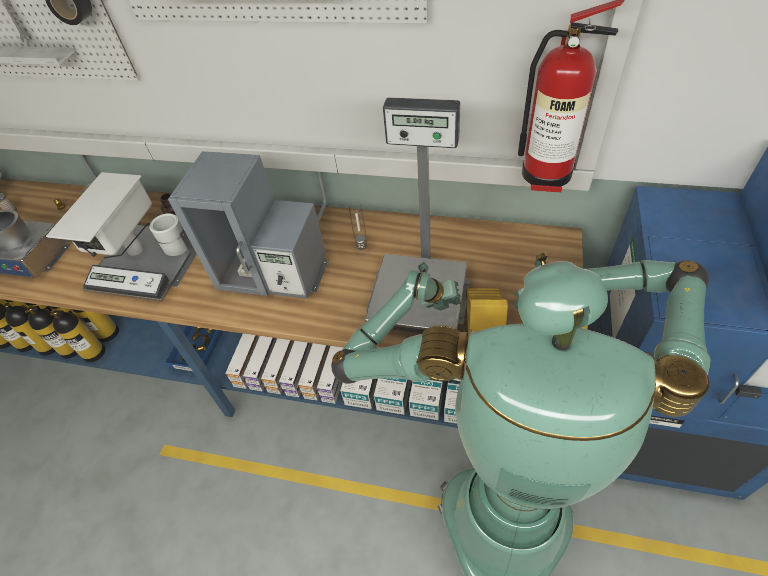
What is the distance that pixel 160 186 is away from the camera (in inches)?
85.75

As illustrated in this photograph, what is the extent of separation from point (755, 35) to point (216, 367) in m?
2.262

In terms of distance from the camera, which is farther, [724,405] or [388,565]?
[388,565]

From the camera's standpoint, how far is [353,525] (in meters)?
2.112

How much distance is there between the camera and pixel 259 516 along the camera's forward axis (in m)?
2.166

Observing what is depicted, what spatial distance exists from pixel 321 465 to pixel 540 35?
1856mm

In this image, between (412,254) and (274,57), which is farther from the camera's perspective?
(412,254)

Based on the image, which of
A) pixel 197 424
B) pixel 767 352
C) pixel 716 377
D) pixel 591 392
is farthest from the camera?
pixel 197 424

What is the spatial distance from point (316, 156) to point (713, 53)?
3.939 ft

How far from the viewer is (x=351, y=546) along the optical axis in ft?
6.766

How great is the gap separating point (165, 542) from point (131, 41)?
6.269 ft

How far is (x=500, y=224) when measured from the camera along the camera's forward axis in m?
1.906

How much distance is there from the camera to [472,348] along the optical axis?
3.519 feet

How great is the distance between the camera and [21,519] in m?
2.241

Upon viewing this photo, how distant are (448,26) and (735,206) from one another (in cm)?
101.7

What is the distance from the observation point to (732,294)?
1359mm

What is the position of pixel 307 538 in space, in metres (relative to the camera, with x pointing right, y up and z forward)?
(-0.311, -1.019, 2.095)

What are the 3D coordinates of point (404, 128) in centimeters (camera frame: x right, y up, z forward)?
(5.5, 42.7, 138.0)

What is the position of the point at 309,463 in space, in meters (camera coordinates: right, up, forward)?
(-0.332, -0.782, 2.294)

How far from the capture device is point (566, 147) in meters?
1.447

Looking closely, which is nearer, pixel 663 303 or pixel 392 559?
pixel 663 303

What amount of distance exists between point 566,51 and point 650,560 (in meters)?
1.833

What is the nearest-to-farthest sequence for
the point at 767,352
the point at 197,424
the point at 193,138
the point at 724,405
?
the point at 767,352 → the point at 724,405 → the point at 193,138 → the point at 197,424
